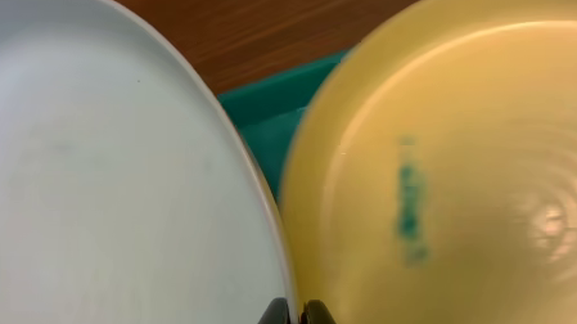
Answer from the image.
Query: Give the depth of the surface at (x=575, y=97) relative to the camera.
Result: The camera is 163 millimetres from the surface at (x=575, y=97).
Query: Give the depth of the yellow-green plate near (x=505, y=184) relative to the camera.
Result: The camera is 165 millimetres from the yellow-green plate near (x=505, y=184).
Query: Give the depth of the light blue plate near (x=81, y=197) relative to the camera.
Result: The camera is 129 millimetres from the light blue plate near (x=81, y=197).
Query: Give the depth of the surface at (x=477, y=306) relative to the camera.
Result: The camera is 157 millimetres from the surface at (x=477, y=306).
